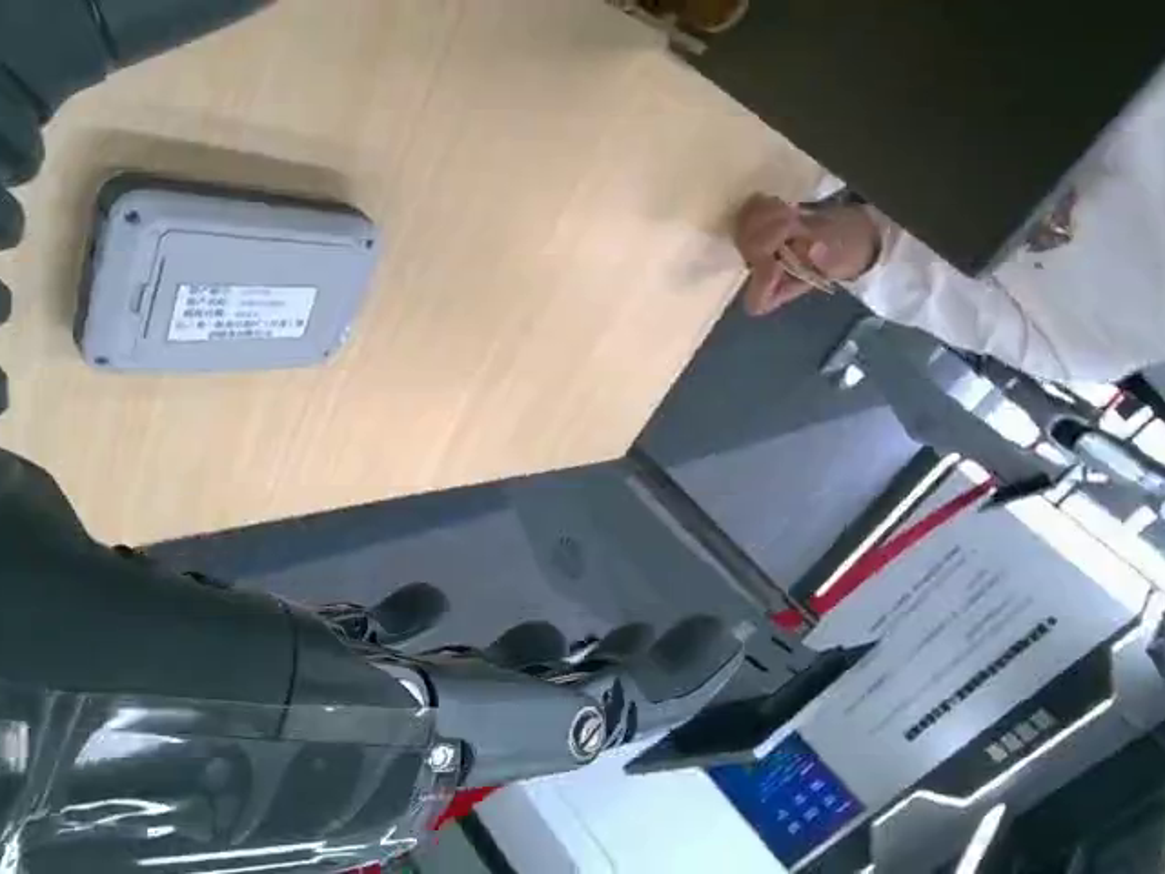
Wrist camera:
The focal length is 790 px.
### Guess the length of the sensor. I need it in centimetres. Round it. Answer in JSON.
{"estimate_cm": 13}

